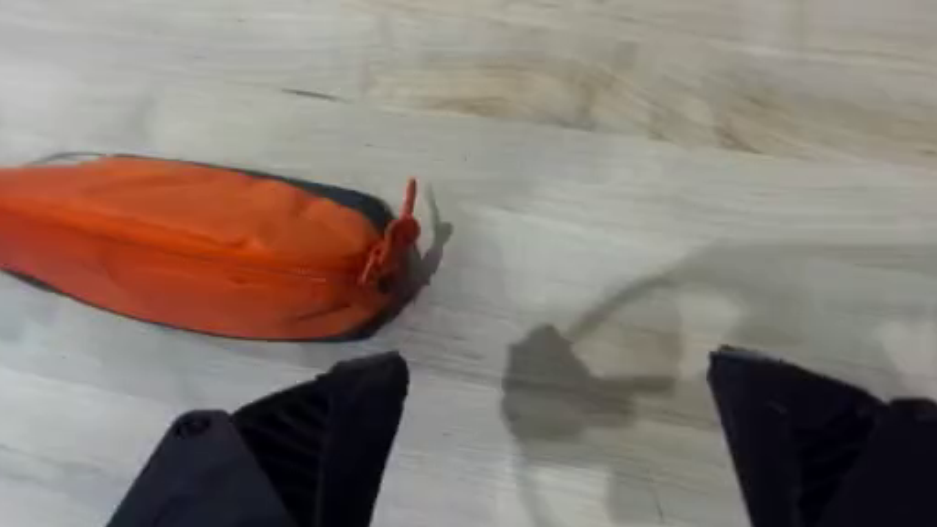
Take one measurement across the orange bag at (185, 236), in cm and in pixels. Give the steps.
Physical size ≈ 7.5 cm
Edge pixels: (178, 326), (192, 163)
Size in the image = √((192 - 178)² + (326 - 163)²) = 164 px
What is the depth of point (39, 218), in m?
0.276
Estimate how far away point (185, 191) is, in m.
0.288
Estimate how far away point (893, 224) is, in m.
0.311
